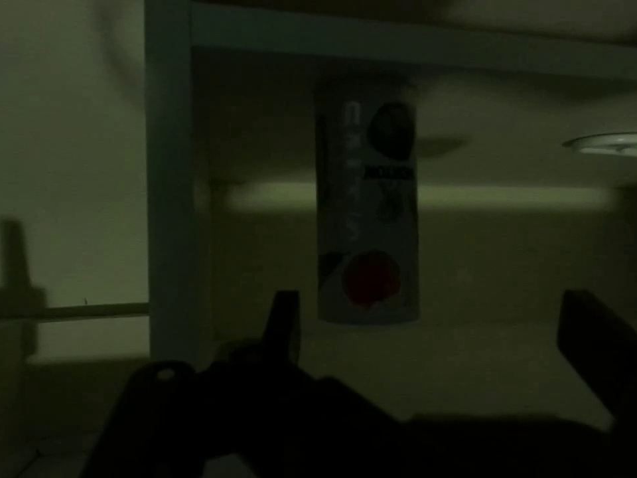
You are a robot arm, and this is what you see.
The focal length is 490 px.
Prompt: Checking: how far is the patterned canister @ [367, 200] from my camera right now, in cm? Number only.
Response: 17.6

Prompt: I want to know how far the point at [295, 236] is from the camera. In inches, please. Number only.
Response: 21.1

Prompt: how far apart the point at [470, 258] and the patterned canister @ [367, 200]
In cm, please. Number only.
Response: 43.3

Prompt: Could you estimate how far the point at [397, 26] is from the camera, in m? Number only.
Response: 0.159

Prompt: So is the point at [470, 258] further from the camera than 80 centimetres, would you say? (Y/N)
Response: N.

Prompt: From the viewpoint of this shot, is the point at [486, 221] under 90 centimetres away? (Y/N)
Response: Y.

